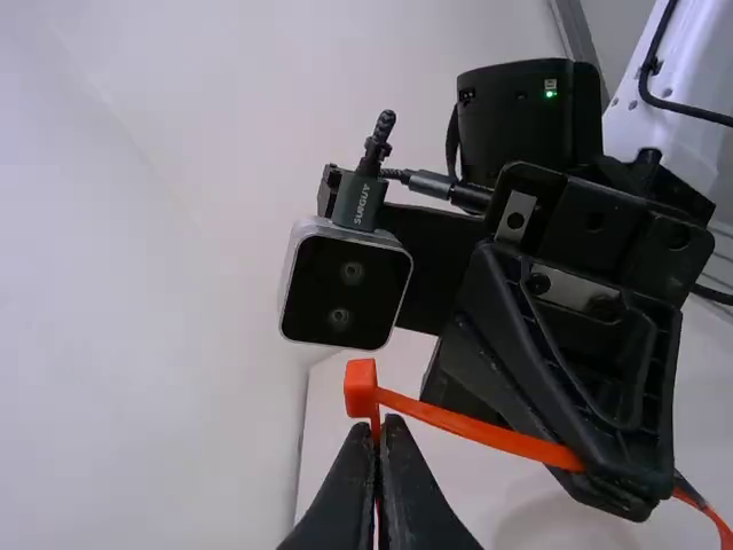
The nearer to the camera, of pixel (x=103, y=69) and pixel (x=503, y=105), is pixel (x=503, y=105).
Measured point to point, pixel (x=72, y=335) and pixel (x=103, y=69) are 508 mm apart.
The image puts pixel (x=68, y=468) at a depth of 421 mm.
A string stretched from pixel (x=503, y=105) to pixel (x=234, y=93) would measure 715 mm.
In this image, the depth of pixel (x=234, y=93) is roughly 798 mm.
